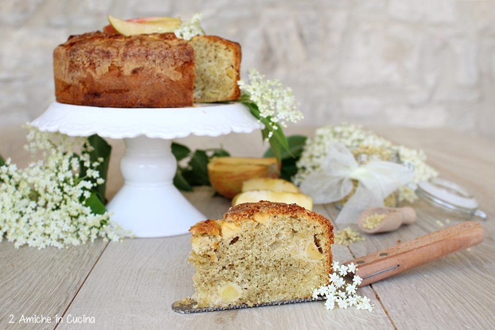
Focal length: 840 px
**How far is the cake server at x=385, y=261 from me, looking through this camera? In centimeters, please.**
68.9 cm.

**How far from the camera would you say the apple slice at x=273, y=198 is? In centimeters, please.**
81.8 cm.

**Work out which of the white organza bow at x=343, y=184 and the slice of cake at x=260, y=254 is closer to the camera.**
The slice of cake.

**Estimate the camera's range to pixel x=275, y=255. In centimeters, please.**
65.1 cm.

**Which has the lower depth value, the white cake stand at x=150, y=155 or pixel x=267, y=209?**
Pixel x=267, y=209.

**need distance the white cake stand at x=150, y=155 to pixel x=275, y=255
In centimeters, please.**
22.0 cm.

